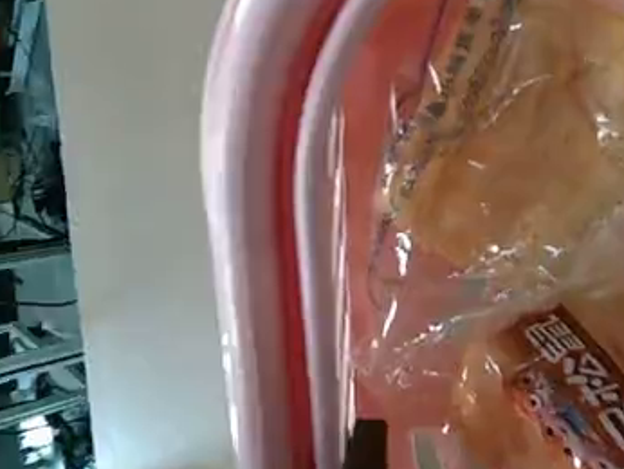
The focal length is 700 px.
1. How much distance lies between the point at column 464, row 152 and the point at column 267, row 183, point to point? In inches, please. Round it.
I get 6in.
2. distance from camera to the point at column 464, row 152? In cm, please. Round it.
About 22cm.
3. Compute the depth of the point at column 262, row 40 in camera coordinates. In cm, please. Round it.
8cm from the camera.
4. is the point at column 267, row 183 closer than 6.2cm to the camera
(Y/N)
N.
